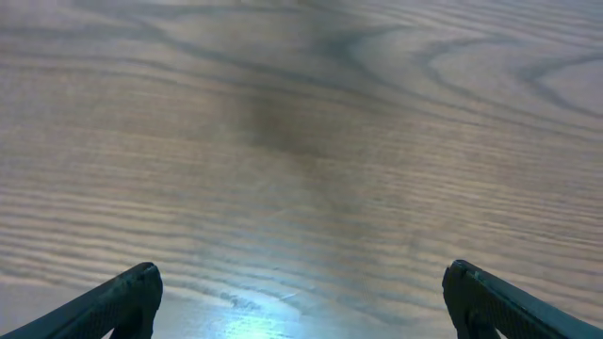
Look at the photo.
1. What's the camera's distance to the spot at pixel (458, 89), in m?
It's roughly 0.303 m from the lens.
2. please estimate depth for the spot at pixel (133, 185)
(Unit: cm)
It's 27.8 cm away.
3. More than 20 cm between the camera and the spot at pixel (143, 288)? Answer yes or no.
No.
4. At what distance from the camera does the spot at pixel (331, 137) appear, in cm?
Close to 29.2 cm.
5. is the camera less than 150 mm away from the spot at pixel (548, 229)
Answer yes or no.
No.
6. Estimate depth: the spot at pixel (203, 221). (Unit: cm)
27.6 cm or so.
